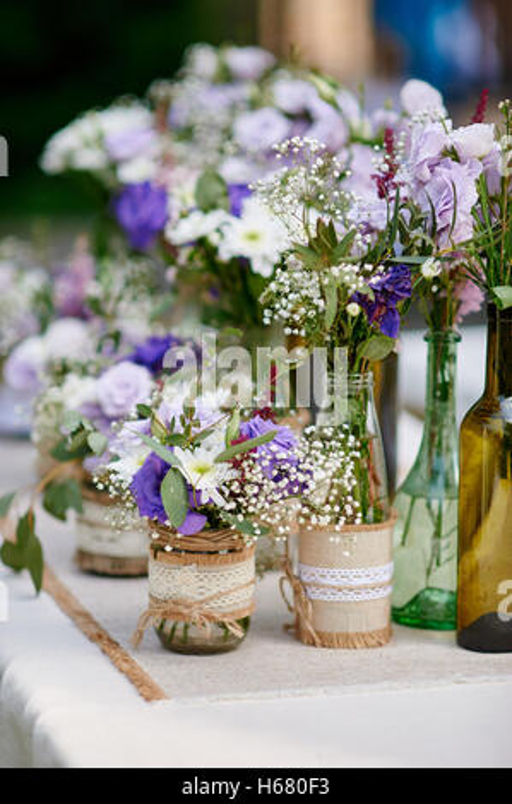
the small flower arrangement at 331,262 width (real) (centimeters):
11.7
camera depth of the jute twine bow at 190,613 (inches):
54.2
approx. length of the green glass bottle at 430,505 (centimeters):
26.1
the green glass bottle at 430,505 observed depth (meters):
1.479
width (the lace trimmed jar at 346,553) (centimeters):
8.4
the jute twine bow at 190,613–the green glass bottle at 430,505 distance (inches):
9.7
